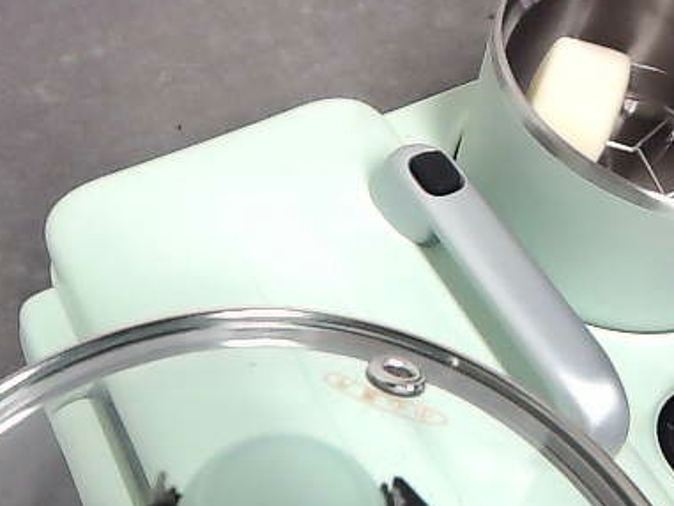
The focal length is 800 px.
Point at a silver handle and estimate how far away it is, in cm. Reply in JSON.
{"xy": [421, 190], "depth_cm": 30.6}
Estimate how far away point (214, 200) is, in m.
0.35
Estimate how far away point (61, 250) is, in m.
0.33
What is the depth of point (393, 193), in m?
0.32
